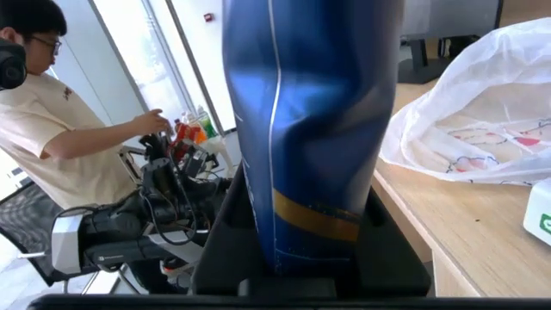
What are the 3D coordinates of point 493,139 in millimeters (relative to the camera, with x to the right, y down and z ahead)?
(348, -25, 441)

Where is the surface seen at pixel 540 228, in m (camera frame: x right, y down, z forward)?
(0.249, 0.069, 0.262)

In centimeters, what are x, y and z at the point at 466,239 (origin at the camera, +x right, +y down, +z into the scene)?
(20.9, 9.3, 30.3)

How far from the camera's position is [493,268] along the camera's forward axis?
0.871 ft

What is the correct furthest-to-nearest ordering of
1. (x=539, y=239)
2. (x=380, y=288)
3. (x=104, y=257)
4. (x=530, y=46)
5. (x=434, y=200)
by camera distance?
(x=104, y=257), (x=530, y=46), (x=434, y=200), (x=539, y=239), (x=380, y=288)

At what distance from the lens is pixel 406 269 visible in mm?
68

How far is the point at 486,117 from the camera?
1.651 feet

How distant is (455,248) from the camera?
29.9cm

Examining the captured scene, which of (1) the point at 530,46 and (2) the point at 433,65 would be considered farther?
(2) the point at 433,65

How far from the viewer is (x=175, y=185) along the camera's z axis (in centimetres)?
58.8

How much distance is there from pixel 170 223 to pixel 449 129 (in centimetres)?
59.2

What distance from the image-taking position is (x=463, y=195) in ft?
1.18

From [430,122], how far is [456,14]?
0.40 meters

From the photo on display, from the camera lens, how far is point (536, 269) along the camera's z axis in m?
0.25

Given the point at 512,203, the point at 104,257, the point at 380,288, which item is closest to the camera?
the point at 380,288

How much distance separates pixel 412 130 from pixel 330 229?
471mm

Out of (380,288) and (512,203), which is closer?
(380,288)

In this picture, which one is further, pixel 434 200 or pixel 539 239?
pixel 434 200

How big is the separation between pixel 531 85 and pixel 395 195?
0.35 metres

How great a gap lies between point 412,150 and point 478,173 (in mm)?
107

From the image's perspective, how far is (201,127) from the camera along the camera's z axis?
1.88 metres

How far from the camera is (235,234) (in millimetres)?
77

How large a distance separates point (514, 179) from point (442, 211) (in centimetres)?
9.0
